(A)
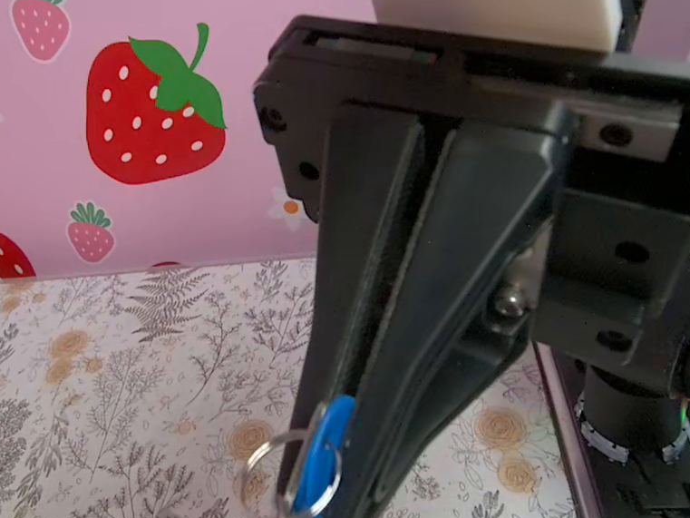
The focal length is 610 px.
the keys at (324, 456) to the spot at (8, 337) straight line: 68.6 centimetres
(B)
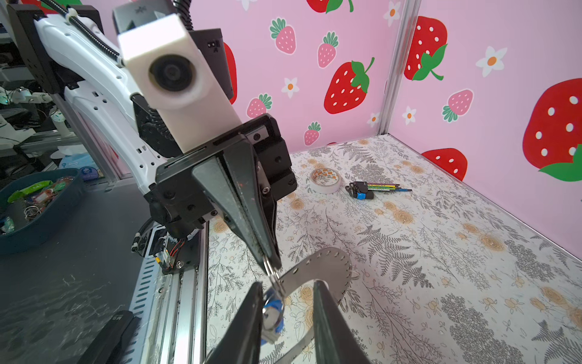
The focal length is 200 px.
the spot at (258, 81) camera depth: 65.5 centimetres
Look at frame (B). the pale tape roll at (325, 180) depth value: 60.4 centimetres
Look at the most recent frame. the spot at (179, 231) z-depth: 44.9 centimetres
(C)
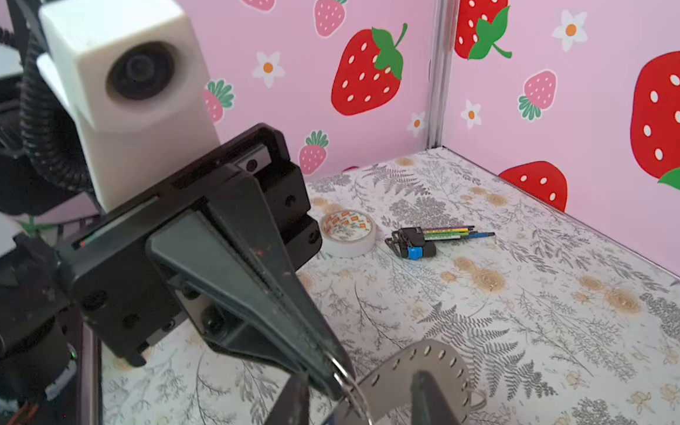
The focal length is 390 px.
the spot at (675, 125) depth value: 52.9 centimetres
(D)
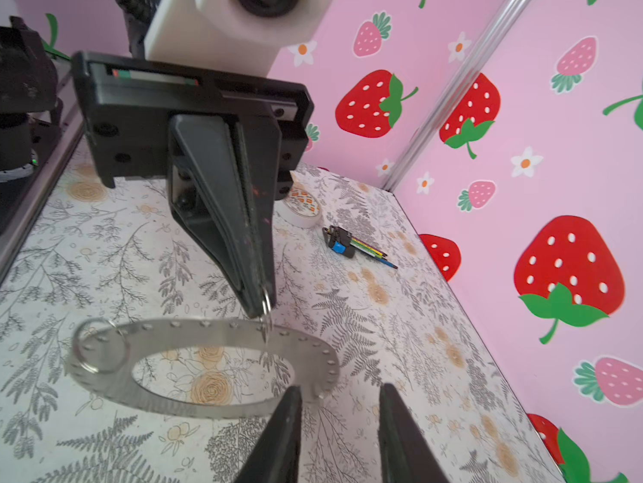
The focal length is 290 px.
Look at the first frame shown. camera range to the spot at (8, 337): 67.0 centimetres
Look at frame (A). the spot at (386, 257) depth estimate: 12.2 centimetres
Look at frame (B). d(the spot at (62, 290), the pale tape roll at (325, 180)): 61.9 centimetres
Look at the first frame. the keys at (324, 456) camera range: 10.7 centimetres
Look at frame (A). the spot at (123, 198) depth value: 74.7 centimetres
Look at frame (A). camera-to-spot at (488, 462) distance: 47.4 centimetres
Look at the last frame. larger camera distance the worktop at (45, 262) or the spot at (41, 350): the worktop at (45, 262)
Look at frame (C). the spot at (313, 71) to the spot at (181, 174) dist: 63.6 centimetres
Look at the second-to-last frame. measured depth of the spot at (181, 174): 17.0 centimetres
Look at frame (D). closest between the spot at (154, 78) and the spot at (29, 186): the spot at (154, 78)
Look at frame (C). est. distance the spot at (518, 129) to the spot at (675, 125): 26.2 centimetres
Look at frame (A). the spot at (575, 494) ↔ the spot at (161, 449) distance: 32.7 centimetres
